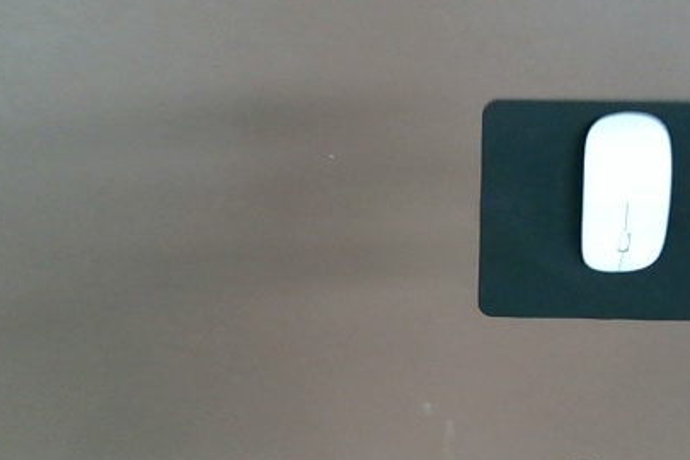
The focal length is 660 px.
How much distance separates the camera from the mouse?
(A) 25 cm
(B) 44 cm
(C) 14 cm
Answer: B
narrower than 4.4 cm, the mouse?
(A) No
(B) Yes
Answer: A
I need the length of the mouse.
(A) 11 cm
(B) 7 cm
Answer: A
